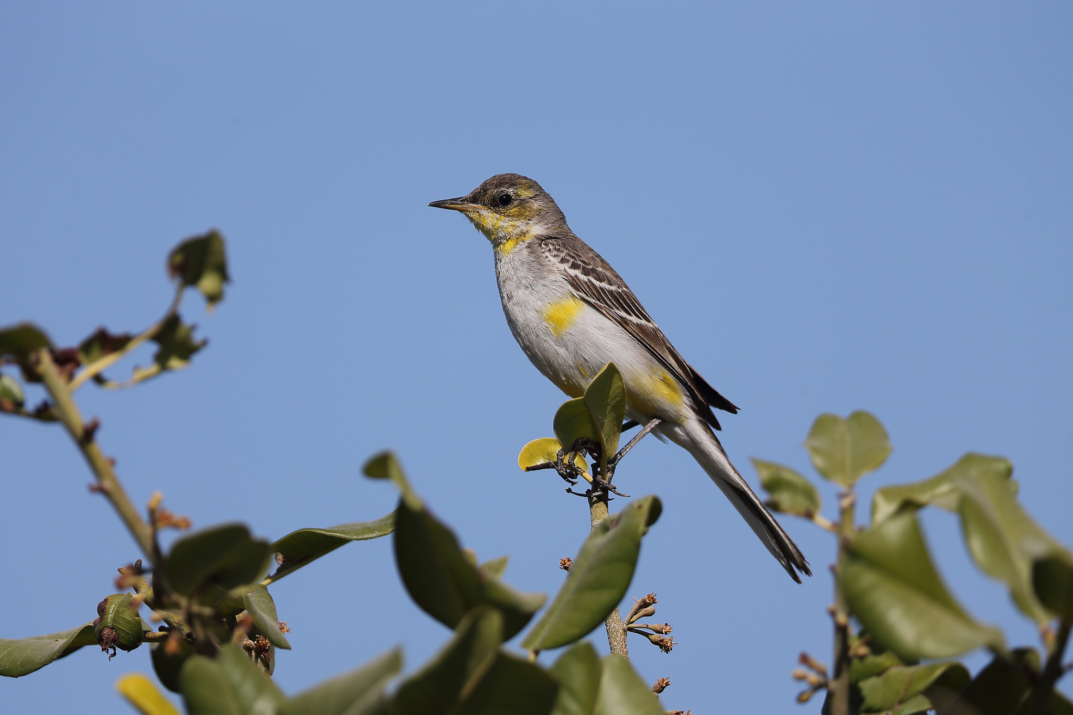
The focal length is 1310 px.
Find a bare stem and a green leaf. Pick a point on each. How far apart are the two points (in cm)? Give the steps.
Bare stem: at (92, 451), depth ≈ 41.0 cm
Green leaf: at (906, 595), depth ≈ 40.6 cm
Gap across the image ≈ 25.7 cm
Depth gap = 41.0 - 40.6 = 0.4 cm
Total distance = √(gap across the image² + depth gap²) = √(25.7² + 0.4²) = 25.7 cm
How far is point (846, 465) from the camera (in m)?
0.425
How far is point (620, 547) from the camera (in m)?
0.431
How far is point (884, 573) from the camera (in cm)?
40.7
